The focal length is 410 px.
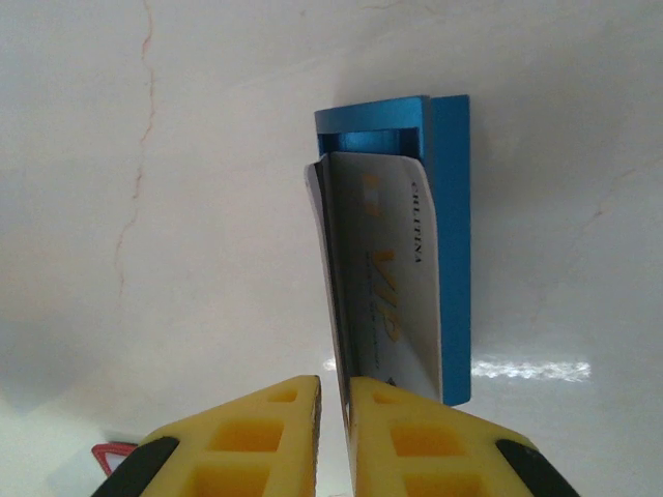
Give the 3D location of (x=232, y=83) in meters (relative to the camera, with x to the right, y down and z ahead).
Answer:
(-0.036, -0.061, 0.151)

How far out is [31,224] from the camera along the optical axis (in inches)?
9.63

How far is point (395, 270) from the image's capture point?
9.9 centimetres

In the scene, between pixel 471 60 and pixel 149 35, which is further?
pixel 149 35

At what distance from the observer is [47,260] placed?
0.250 m

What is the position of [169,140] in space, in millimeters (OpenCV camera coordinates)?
(-68, -46, 173)

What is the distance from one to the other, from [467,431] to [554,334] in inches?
3.05

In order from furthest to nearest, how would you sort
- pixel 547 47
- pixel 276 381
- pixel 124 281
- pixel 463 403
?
pixel 124 281 > pixel 276 381 > pixel 463 403 > pixel 547 47

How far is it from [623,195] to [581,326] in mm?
41

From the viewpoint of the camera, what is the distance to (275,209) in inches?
6.30

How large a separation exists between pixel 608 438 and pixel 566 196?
81mm

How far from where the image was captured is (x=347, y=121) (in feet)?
0.319

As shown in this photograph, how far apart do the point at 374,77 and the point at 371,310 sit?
2.84 inches

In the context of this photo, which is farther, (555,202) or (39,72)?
(39,72)

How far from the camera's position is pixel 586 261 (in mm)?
116

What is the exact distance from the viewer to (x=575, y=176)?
111mm

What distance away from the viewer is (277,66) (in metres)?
0.140
